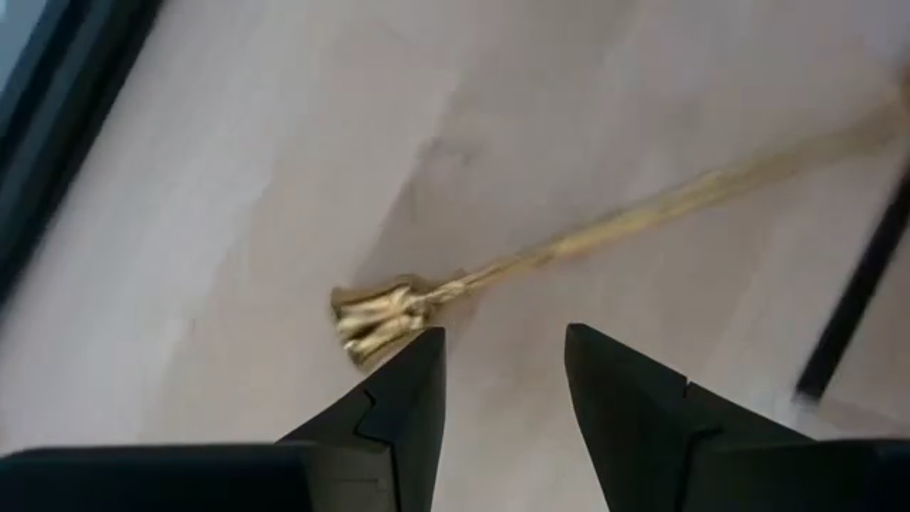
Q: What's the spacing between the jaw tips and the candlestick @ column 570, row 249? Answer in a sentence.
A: The distance from the fingertips to the candlestick @ column 570, row 249 is 0.087m.
